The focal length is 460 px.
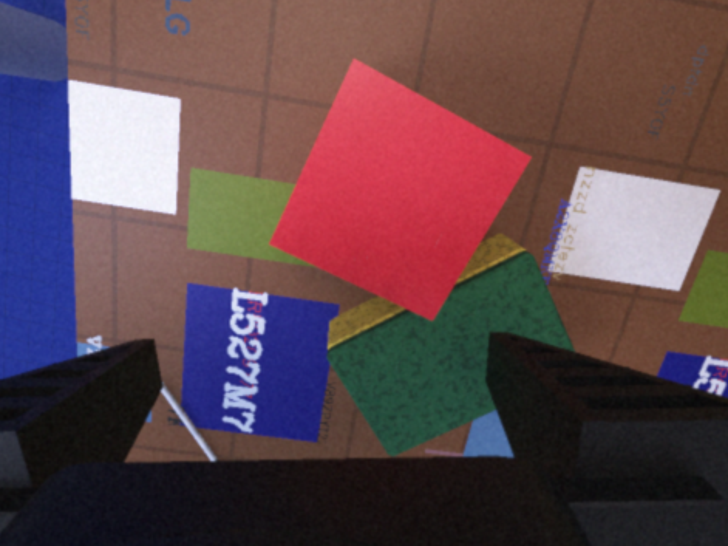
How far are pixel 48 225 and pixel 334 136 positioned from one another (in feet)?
2.850

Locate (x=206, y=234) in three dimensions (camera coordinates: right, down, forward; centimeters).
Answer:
(-7.0, -1.7, 20.0)

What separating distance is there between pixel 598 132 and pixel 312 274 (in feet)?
0.445

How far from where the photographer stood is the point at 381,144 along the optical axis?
134mm

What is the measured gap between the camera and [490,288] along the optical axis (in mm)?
176

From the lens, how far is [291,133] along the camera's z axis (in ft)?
0.617

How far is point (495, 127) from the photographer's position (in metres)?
0.191

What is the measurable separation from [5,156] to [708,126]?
952 mm

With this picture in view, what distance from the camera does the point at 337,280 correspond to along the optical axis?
0.209m

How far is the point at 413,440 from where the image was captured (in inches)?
7.71

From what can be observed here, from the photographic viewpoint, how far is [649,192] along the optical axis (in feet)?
0.664

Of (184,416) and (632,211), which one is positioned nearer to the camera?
(632,211)

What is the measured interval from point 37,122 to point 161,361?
2.461ft

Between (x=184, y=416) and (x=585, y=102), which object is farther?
(x=184, y=416)

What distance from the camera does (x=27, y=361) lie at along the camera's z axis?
0.881 meters

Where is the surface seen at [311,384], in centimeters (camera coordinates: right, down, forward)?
(-2.6, 5.5, 22.5)
